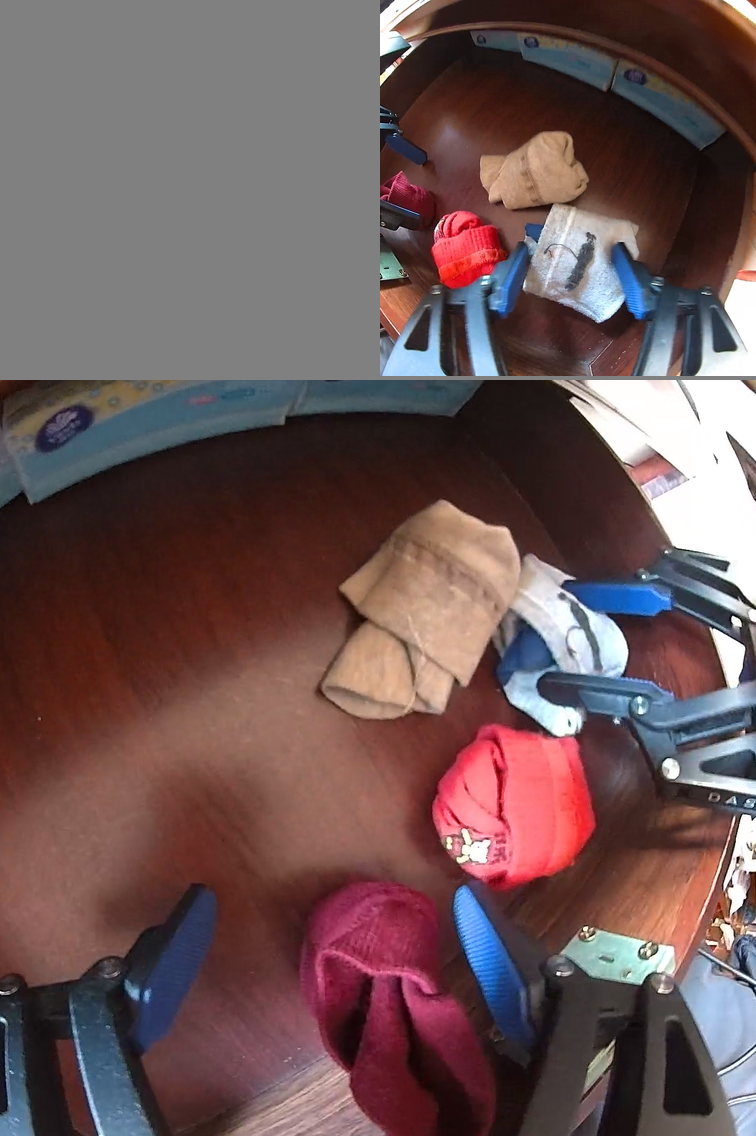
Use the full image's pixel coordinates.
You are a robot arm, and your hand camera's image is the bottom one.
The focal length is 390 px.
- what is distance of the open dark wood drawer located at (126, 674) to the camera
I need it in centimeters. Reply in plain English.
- The camera sees the open dark wood drawer located at (126, 674) at a depth of 11.6 centimeters.
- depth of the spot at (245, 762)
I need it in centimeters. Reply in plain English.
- The spot at (245, 762) sits 13.3 centimeters from the camera.
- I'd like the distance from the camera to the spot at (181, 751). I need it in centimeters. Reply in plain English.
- In camera coordinates, the spot at (181, 751) has a depth of 12.4 centimeters.
